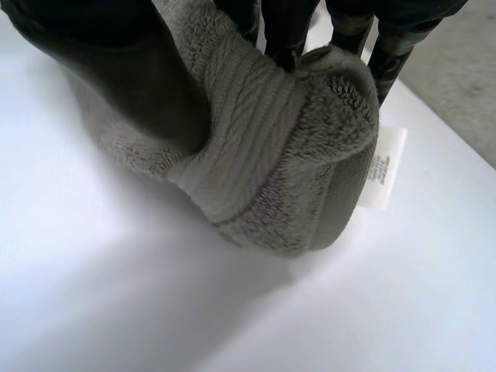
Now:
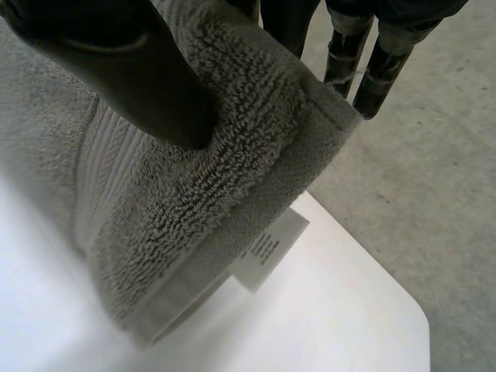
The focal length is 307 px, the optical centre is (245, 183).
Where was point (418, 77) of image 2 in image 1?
out of view
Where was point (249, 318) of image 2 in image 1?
[443, 287]
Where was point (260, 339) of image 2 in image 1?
[459, 314]
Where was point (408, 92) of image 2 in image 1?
out of view
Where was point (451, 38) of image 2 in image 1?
out of view
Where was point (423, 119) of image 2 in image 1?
out of view
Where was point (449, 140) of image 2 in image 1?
out of view
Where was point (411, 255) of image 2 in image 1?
out of view
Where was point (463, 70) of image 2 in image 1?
out of view
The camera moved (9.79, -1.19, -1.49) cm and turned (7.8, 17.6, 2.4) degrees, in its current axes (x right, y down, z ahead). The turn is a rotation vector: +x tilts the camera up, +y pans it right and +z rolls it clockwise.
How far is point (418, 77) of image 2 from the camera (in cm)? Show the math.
In image 1: out of view, so can't triangulate
Depth by eye ≈ 56.6 cm
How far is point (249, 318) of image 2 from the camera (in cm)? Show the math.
In image 1: (443, 287)
Lens distortion: small
With the camera's turn undone = (443, 287) rotated by (-7.8, -17.6, -2.4) degrees = (339, 312)
Shift in x = 339 − 249 = 90 px
Pixels from centre = 339 − 245 = 94 px
Depth = (focal length × move right − pixels from centre × move ahead) ÷ shift = (307 × 9.79 − 94 × (-1.49)) ÷ 90 = (3005.53 − (-140.06)) ÷ 90 = 3145.59 ÷ 90 = 35.0 cm
